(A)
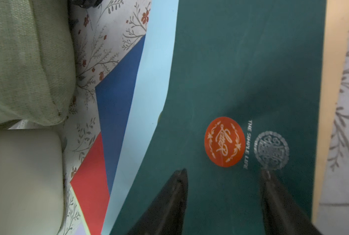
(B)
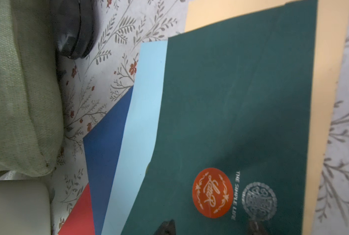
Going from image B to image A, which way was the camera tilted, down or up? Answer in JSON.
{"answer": "down"}

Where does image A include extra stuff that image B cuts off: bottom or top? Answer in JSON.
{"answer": "bottom"}

